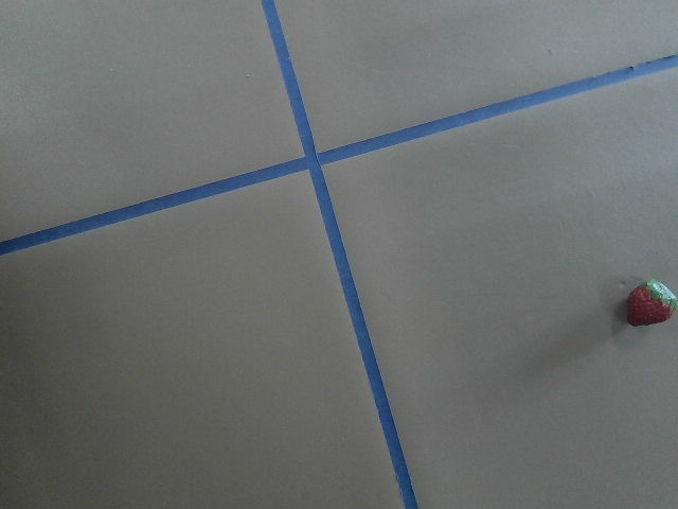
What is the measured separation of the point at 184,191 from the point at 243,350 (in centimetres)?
13.1

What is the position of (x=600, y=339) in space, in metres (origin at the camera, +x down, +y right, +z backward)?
(0.064, 0.201, -0.380)

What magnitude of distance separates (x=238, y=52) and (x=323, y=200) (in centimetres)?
13.6

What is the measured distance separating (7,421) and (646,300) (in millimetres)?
485

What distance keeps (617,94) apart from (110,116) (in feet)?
1.32

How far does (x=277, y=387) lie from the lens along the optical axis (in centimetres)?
37.7

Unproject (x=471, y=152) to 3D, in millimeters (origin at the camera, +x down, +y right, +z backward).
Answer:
(-83, 104, -388)

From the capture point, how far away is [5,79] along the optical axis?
0.39 metres

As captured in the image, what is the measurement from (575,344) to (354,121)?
244 millimetres

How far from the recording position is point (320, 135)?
15.27 inches

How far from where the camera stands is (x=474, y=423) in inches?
14.83

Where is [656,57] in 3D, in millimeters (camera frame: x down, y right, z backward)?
(-160, 254, -393)

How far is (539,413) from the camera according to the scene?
1.238 ft

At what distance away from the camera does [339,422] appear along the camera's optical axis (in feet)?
1.23

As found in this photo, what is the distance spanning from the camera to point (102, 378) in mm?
376

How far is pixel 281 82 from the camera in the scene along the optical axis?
15.35 inches

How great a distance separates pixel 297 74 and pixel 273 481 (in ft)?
1.03

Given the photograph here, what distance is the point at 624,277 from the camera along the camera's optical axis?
383 mm
